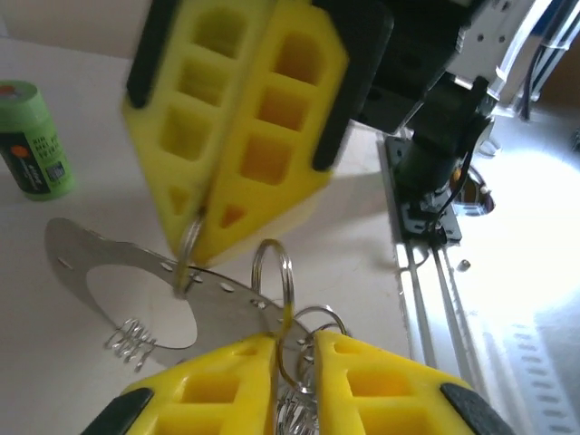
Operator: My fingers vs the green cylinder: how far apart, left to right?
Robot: left 242 mm
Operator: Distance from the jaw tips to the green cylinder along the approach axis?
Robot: 248 mm
